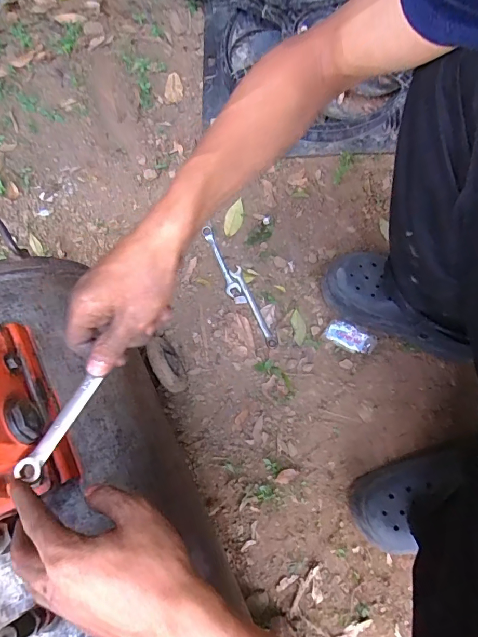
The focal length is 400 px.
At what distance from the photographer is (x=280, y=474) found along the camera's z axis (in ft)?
1.965

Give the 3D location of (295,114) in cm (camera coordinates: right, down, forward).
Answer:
(5.1, -18.0, 36.1)

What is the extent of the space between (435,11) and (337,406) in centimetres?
51.3

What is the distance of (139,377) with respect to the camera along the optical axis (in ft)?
1.548

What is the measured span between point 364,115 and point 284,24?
0.237 meters

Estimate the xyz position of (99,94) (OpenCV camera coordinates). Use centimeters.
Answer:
(-28.8, -46.3, 85.4)

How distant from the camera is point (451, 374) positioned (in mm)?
649

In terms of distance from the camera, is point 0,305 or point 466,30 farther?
point 0,305

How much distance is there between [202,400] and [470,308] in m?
0.411

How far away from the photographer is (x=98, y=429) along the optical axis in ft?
1.269

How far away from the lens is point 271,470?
60.8 cm

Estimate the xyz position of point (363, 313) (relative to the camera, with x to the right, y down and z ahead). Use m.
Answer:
(0.197, -0.007, 0.631)

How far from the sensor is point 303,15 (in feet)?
2.537

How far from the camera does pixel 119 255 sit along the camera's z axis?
0.297 meters

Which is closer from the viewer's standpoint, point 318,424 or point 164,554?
point 164,554

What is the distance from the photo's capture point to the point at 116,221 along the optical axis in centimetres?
78.1

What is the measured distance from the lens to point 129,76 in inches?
33.97

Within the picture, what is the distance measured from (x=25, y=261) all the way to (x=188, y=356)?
1.005 feet

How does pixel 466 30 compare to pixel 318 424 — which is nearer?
pixel 466 30

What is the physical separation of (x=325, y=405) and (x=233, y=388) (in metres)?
0.152

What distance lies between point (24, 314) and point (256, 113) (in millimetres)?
296

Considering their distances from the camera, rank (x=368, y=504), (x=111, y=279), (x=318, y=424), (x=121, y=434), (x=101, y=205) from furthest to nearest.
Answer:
(x=101, y=205), (x=318, y=424), (x=368, y=504), (x=121, y=434), (x=111, y=279)

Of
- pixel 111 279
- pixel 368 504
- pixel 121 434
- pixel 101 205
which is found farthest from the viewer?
pixel 101 205
